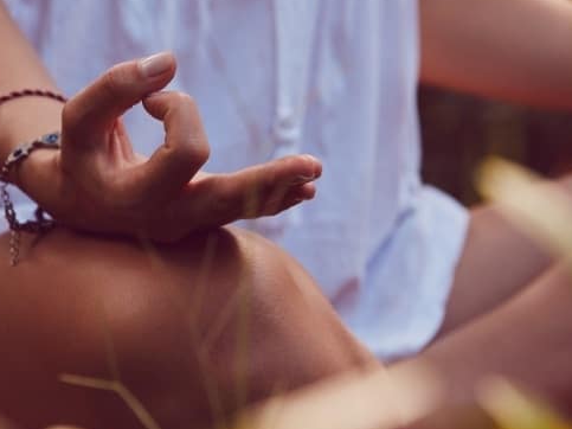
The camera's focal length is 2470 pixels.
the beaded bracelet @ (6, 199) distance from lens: 145 cm
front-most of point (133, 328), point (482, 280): point (133, 328)
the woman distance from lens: 171 cm
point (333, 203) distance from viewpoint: 173 cm
